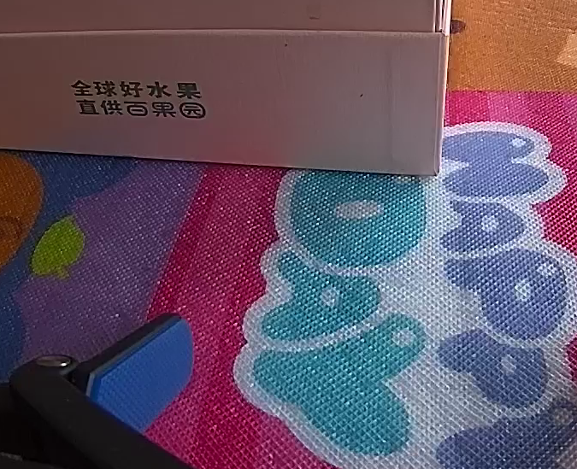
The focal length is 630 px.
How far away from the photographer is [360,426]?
141mm

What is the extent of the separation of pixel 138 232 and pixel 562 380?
131 millimetres

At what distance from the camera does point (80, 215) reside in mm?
205

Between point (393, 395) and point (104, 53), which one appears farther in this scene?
point (104, 53)

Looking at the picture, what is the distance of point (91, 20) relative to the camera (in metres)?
0.187

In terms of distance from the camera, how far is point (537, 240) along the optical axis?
175 millimetres

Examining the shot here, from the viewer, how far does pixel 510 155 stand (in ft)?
0.671

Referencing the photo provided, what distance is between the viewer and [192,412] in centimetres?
14.9

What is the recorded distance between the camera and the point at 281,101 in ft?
0.627

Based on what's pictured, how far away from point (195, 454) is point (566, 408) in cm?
8.7

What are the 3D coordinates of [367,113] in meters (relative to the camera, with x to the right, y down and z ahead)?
(0.024, -0.036, 0.187)

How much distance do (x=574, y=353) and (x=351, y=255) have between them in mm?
68

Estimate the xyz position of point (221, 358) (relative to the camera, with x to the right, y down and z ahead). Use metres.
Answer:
(-0.017, 0.031, 0.159)

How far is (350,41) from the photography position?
0.172 meters

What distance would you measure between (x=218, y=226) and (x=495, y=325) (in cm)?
8.7

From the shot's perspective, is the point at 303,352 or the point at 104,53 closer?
the point at 303,352

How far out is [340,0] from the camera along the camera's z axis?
0.544 feet

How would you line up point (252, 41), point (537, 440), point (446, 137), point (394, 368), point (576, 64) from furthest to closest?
point (576, 64)
point (446, 137)
point (252, 41)
point (394, 368)
point (537, 440)

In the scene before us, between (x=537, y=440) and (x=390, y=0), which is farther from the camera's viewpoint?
(x=390, y=0)

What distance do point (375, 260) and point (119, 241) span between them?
80mm

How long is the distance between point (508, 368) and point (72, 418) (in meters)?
0.106

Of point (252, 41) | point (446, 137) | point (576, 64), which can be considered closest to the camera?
point (252, 41)

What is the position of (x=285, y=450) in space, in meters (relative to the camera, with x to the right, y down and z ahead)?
(-0.002, 0.049, 0.139)
